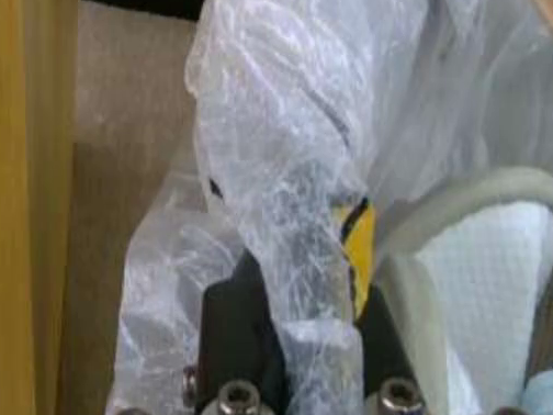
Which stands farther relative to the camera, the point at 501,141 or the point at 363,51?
the point at 501,141

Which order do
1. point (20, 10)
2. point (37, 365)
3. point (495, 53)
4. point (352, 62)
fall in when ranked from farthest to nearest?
point (37, 365) > point (495, 53) > point (20, 10) > point (352, 62)

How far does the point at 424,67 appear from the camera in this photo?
0.517 ft

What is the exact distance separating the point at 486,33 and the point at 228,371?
111mm

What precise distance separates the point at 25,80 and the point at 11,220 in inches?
1.54

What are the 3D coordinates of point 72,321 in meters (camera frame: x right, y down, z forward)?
(-0.180, 0.075, 0.457)

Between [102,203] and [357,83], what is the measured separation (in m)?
0.466

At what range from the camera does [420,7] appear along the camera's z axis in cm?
14.3

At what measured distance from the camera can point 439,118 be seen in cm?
17.1

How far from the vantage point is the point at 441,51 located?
0.158 m

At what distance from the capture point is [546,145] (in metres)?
0.195

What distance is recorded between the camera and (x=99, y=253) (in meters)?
0.510

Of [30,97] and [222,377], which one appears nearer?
[222,377]

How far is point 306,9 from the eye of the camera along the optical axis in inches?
4.90

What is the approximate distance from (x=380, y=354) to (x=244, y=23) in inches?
2.45

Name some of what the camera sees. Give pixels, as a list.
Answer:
- white slipper [483,291]

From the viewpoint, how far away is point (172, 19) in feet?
2.565

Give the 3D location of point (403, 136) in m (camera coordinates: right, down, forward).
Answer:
(0.038, -0.016, 0.167)
